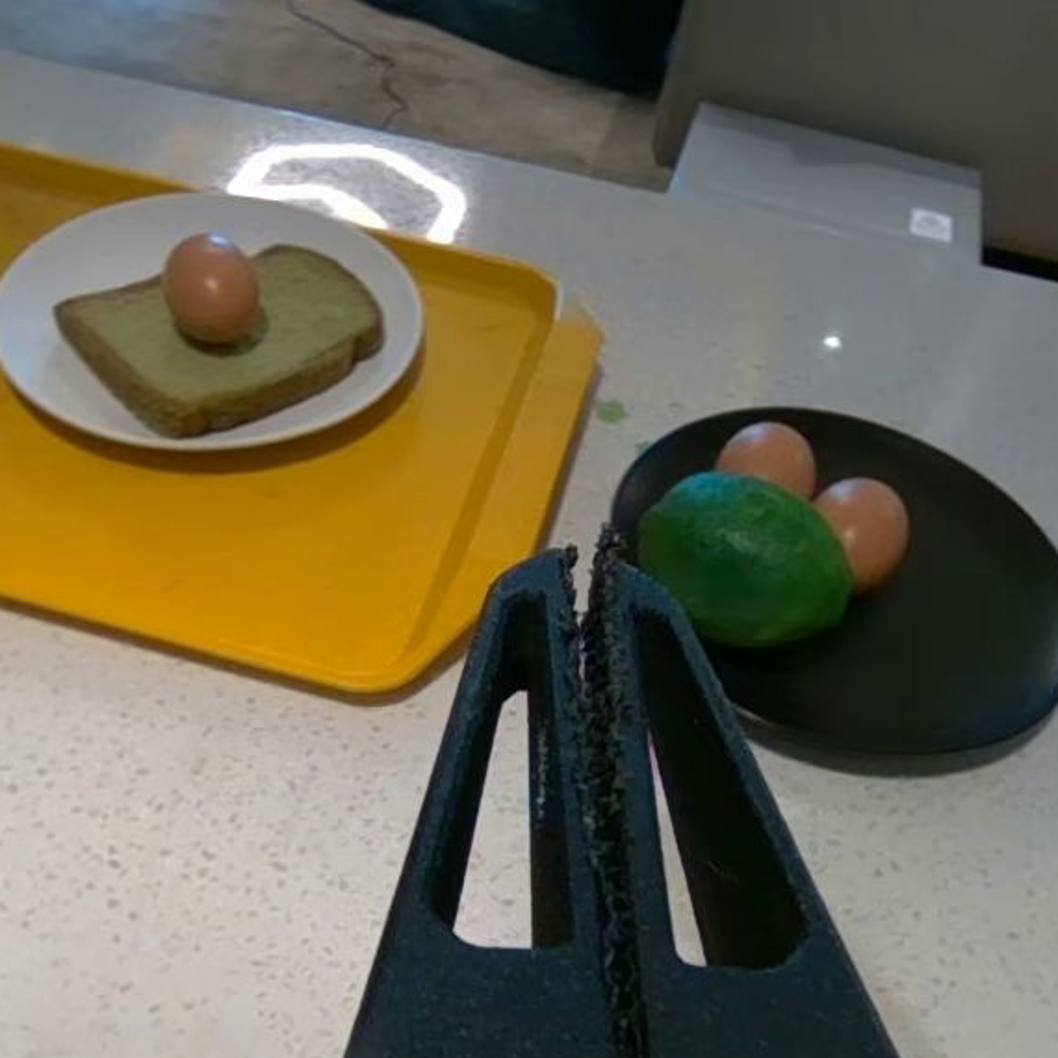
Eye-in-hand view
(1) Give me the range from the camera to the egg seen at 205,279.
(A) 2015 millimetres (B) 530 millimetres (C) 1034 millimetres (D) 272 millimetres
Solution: B
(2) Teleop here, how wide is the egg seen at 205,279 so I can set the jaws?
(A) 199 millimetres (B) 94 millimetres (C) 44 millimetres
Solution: C
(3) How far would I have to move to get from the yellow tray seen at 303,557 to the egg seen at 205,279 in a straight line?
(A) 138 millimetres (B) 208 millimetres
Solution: A
